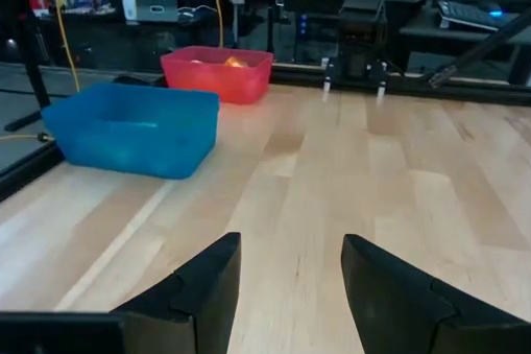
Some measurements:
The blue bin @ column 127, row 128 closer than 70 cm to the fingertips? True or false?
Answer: true
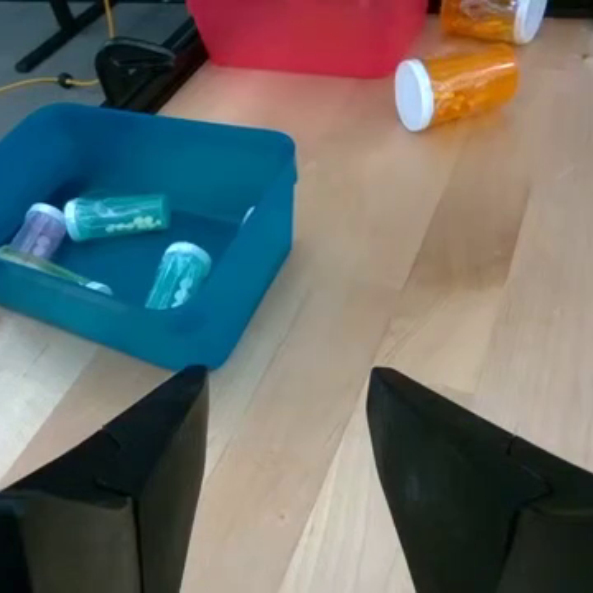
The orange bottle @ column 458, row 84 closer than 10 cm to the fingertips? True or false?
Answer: false
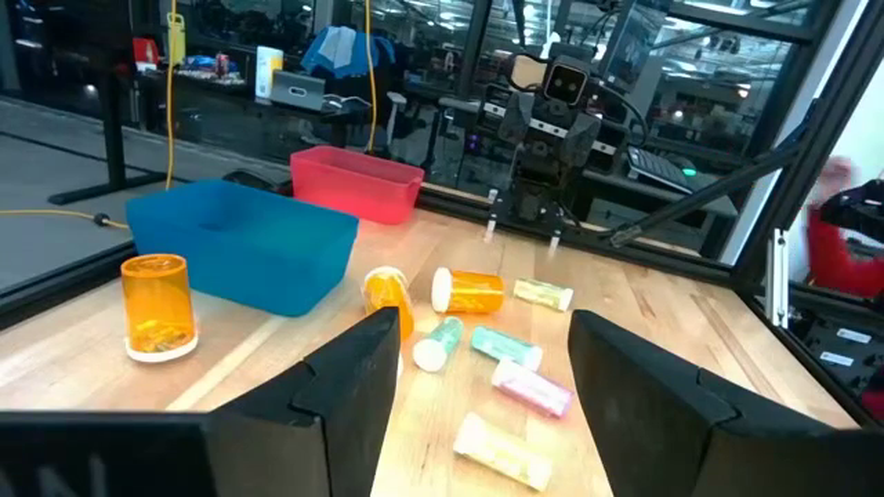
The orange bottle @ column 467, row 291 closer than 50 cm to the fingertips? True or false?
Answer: true
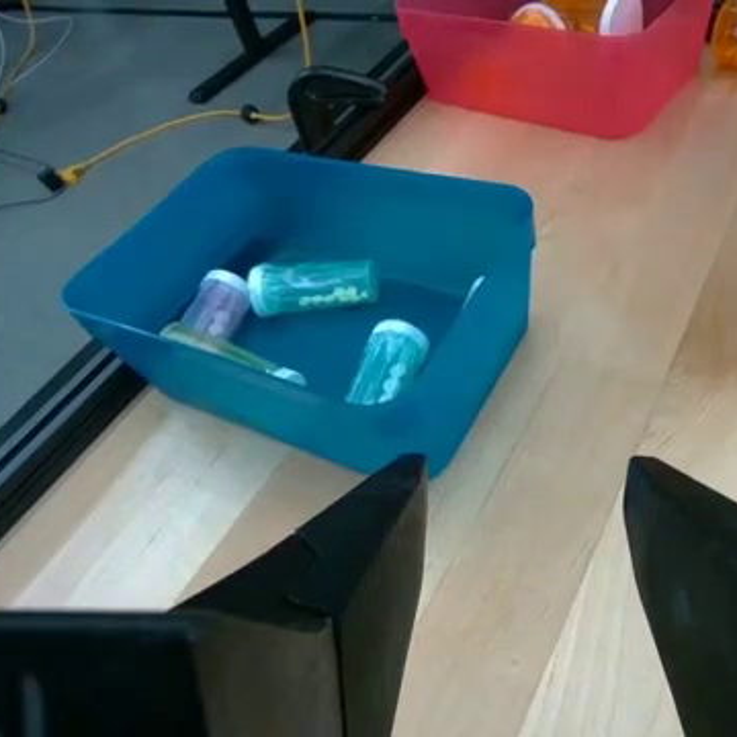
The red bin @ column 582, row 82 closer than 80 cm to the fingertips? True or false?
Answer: true
